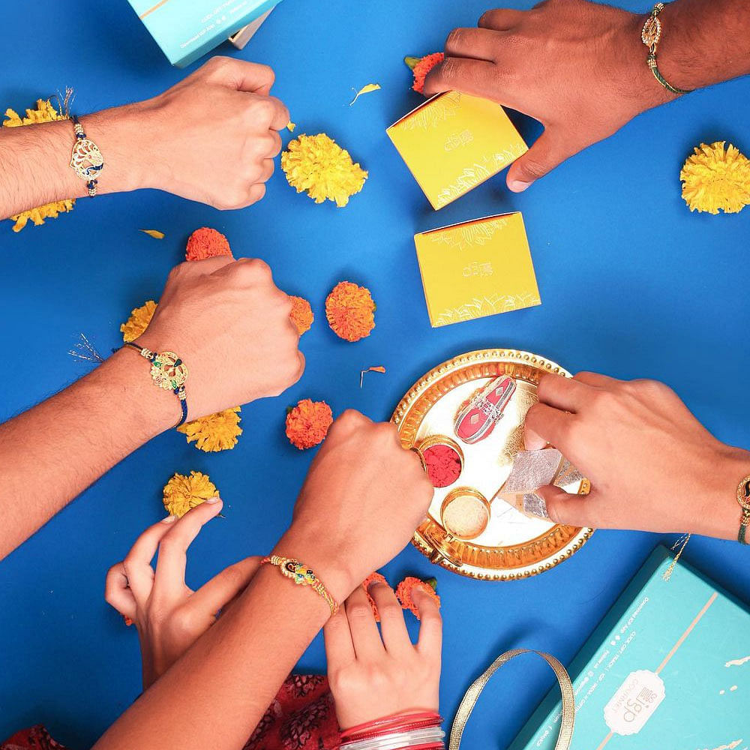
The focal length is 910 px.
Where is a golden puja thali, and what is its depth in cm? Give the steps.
Position in the image: (487, 466)
Endpoints: (462, 355), (509, 578)
Apparent size = √((509 - 462)² + (578 - 355)²) = 228 px
Real size ≈ 18.7 cm
Distance = focal length × real size / apparent size = 910 × 18.7 / 228 = 74.6 cm
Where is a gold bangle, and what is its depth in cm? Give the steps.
Position in the image: (302, 577)
Endpoints: (271, 555), (338, 604)
Apparent size = √((338 - 271)² + (604 - 555)²) = 83 px
Real size ≈ 5.3 cm
Distance = focal length × real size / apparent size = 910 × 5.3 / 83 = 58.1 cm
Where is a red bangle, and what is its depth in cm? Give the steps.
Position in the image: (392, 724)
Endpoints: (341, 733), (440, 715)
Apparent size = √((440 - 341)² + (733 - 715)²) = 101 px
Real size ≈ 6.6 cm
Distance = focal length × real size / apparent size = 910 × 6.6 / 101 = 59.5 cm
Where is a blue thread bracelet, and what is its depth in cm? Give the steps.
Position in the image: (166, 373)
Endpoints: (131, 341), (187, 418)
Apparent size = √((187 - 131)² + (418 - 341)²) = 95 px
Real size ≈ 6.5 cm
Distance = focal length × real size / apparent size = 910 × 6.5 / 95 = 62.3 cm
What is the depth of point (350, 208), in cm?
75.9
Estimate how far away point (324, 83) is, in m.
0.756
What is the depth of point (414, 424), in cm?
74.7
